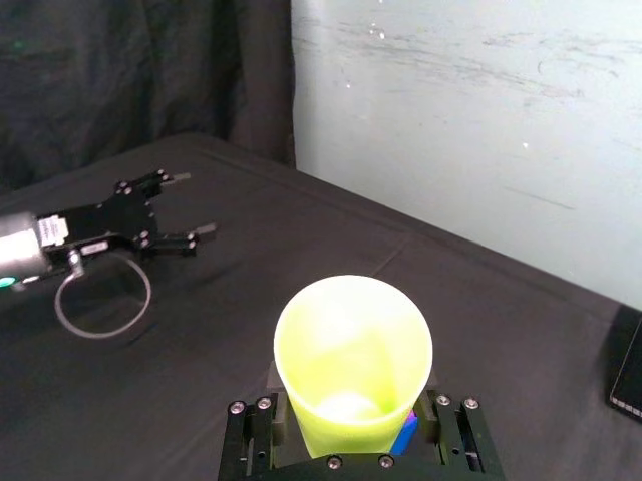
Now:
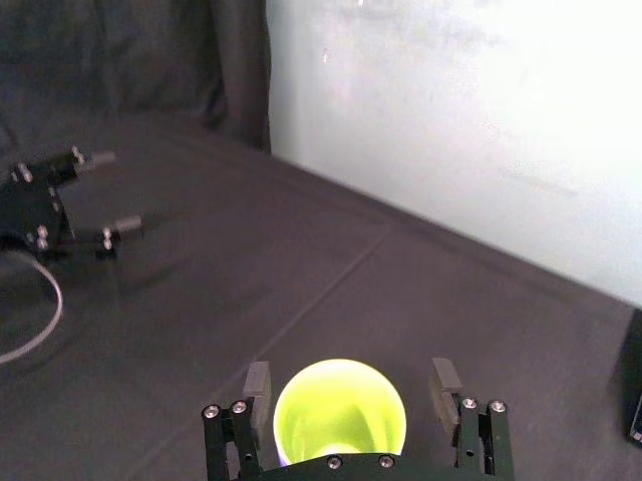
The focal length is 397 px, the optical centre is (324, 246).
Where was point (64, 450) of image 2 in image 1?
[159, 404]
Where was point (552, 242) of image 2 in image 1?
[555, 252]
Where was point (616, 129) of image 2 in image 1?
[608, 152]
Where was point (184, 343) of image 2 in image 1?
[244, 327]
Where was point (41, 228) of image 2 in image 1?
[143, 231]
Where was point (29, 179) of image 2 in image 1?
[128, 193]
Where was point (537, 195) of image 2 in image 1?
[540, 210]
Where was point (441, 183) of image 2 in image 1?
[454, 199]
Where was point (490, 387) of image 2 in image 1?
[496, 364]
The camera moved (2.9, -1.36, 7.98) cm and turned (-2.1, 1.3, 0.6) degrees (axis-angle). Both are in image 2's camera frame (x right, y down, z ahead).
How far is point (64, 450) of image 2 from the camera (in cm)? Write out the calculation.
In image 1: (159, 404)
Lens distortion: small
With the camera's turn undone = (159, 404) rotated by (2.1, -1.3, -0.6) degrees = (152, 391)
Parallax in x = 152 - 64 = 88 px
Pixels from centre = 152 - 324 = -172 px
Depth = (focal length × move right - pixels from centre × move ahead) / parallax = (397 × 2.9 - (-172) × 7.98) / 88 = (1151.3 - (-1372.56)) / 88 = 2523.86 / 88 = 28.7 cm
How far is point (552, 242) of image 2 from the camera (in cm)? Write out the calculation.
In image 1: (555, 252)
Lens distortion: small
With the camera's turn undone = (555, 252) rotated by (2.1, -1.3, -0.6) degrees = (543, 235)
Parallax in x = 543 - 552 = -9 px, too small to triangulate
Estimated depth ≈ 67.5 cm
